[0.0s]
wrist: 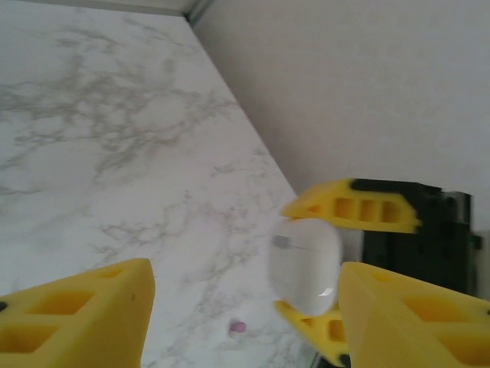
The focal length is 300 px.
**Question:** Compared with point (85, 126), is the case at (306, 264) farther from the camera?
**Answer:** no

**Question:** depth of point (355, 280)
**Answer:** ~3 inches

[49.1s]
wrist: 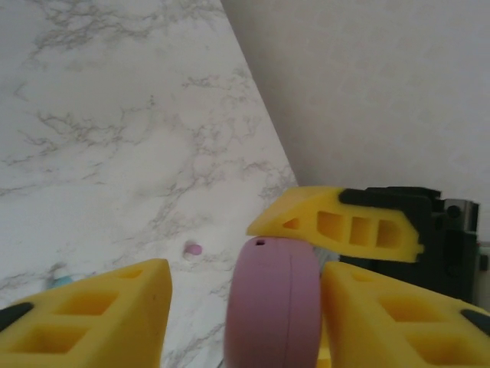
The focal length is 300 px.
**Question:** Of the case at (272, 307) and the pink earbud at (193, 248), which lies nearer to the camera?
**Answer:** the case

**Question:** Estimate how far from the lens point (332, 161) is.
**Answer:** ~27 inches

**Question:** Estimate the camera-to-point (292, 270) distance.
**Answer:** ~3 inches

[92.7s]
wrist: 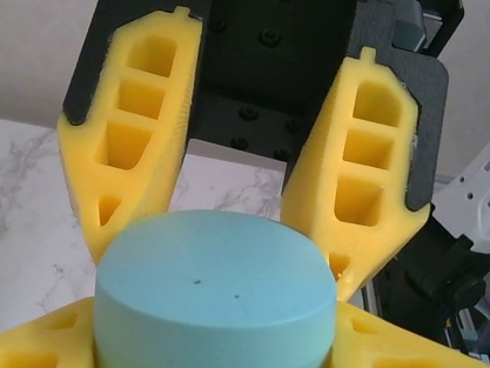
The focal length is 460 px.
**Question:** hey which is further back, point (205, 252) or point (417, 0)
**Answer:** point (417, 0)

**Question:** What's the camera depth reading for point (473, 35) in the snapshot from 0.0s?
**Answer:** ~19 inches

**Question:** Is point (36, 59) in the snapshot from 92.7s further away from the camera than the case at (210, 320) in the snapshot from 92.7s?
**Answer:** yes

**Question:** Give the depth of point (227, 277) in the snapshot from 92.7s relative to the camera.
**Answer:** ~3 inches

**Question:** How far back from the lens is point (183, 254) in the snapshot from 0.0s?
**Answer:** ~17 inches

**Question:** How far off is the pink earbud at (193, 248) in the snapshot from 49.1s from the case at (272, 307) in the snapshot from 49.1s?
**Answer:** ~13 inches

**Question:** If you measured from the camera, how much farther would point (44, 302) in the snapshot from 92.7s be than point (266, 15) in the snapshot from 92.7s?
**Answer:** ~13 inches

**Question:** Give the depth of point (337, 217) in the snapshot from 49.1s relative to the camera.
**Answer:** ~5 inches

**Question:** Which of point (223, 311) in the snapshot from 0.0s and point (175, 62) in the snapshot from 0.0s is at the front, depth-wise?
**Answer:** point (223, 311) in the snapshot from 0.0s

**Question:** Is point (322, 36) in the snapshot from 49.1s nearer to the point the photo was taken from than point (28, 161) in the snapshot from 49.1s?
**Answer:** no

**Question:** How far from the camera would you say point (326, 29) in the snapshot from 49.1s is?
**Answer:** ~22 inches

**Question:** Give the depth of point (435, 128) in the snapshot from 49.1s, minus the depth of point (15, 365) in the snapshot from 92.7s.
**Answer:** 19 inches

